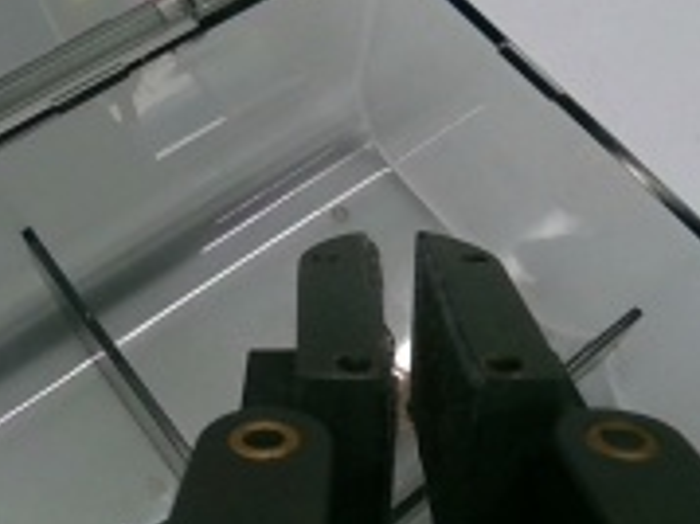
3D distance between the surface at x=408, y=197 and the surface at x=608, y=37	6 centimetres
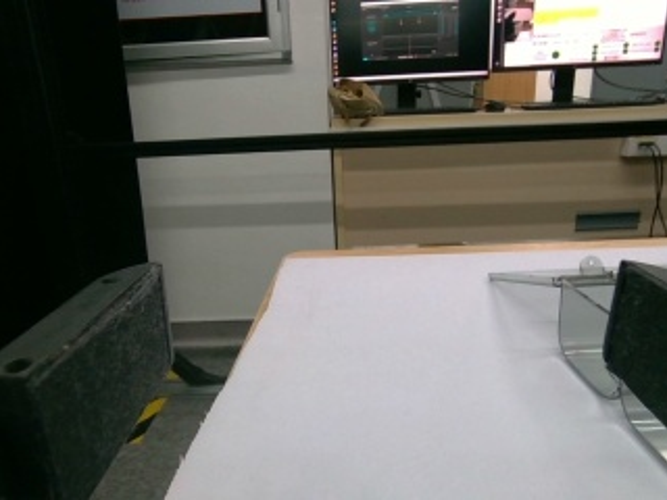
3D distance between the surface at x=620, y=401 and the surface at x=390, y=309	16 centimetres
